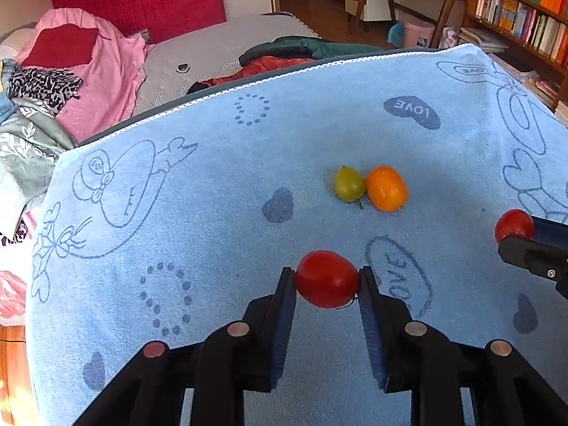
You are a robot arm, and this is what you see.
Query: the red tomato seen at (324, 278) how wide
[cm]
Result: About 2.7cm, judging by the image.
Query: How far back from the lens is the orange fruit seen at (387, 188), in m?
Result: About 0.237m from the camera.
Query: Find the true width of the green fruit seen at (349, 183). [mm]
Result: That'd be about 29mm.
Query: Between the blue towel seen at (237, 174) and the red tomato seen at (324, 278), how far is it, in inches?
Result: Somewhere around 7.7in.
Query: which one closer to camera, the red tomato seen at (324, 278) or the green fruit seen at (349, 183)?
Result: The red tomato is nearer.
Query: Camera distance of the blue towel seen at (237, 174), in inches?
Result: About 10.9in.
